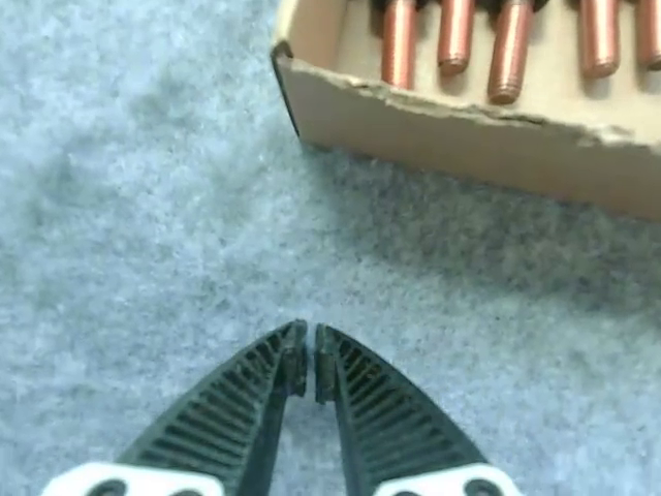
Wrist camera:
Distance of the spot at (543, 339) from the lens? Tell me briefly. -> About 13.6 centimetres.
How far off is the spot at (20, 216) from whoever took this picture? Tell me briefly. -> About 14.2 centimetres from the camera.
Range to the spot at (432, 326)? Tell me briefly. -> Close to 13.7 centimetres.
